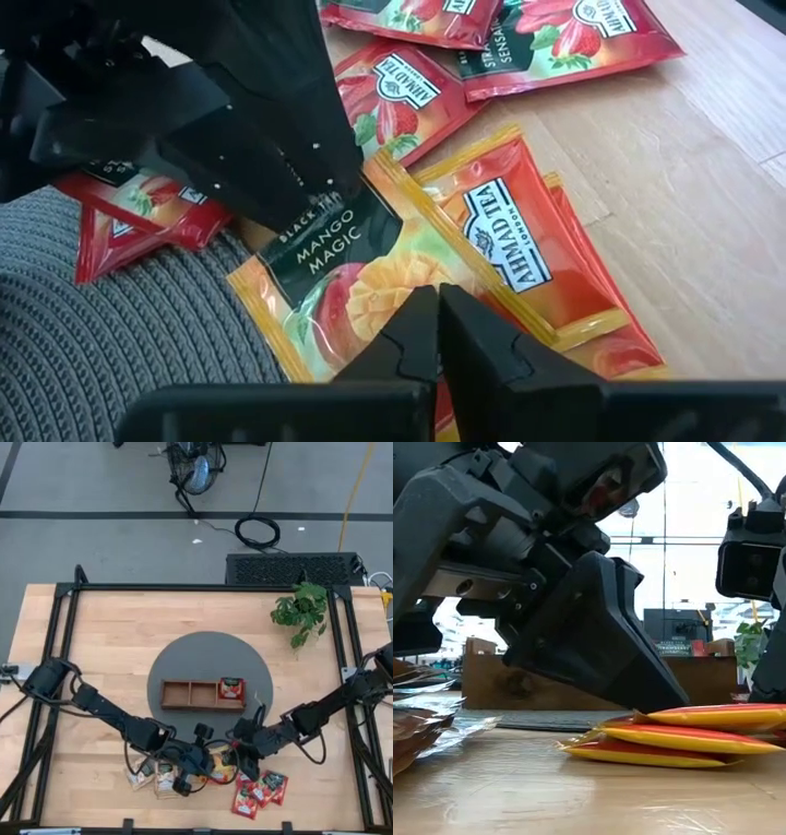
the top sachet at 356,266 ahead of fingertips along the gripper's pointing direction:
1.3 cm
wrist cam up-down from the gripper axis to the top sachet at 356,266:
0.2 cm up
